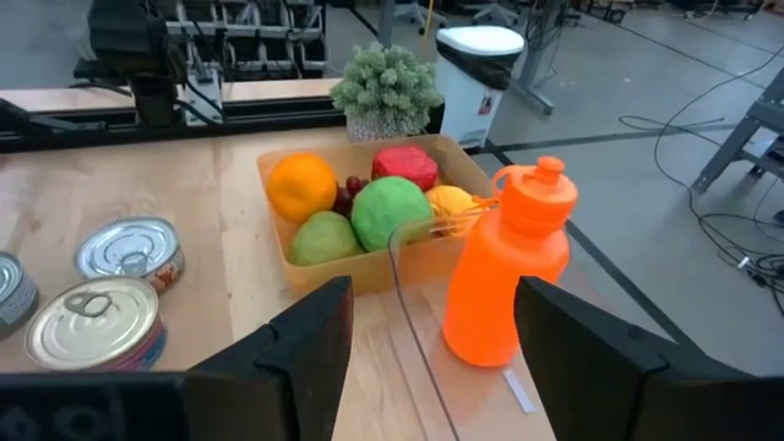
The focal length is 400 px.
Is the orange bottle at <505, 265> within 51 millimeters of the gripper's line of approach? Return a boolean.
False
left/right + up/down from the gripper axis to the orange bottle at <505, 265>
2.7 inches right, then 2.8 inches down
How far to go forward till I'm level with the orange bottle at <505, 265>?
6.2 inches
